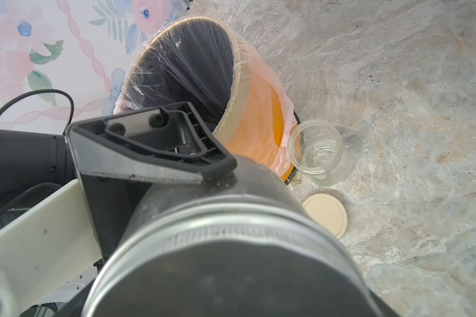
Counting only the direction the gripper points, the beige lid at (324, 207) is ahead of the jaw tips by 30.1 centimetres.
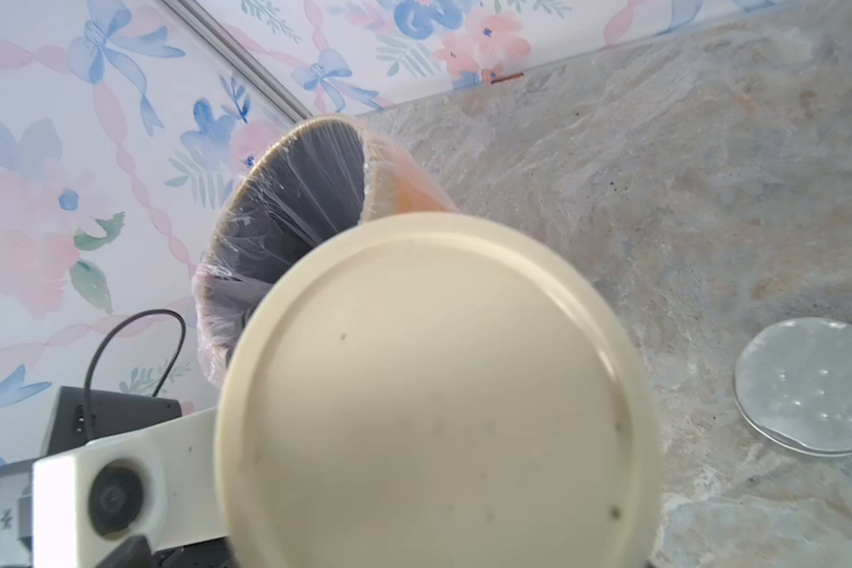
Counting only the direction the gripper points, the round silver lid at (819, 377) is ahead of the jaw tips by 18.4 centimetres.
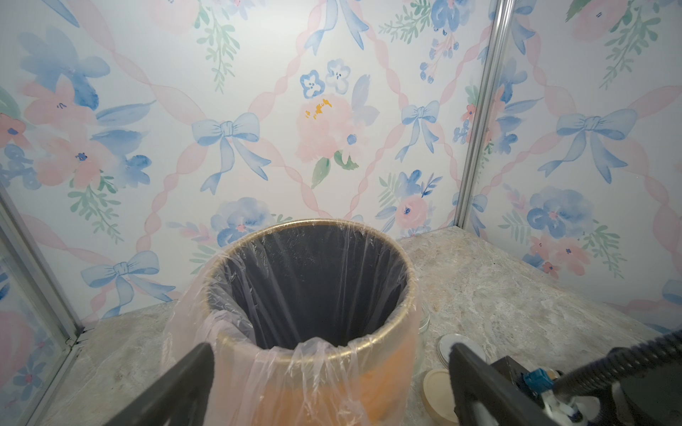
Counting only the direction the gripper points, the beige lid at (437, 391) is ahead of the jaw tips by 16.3 centimetres.
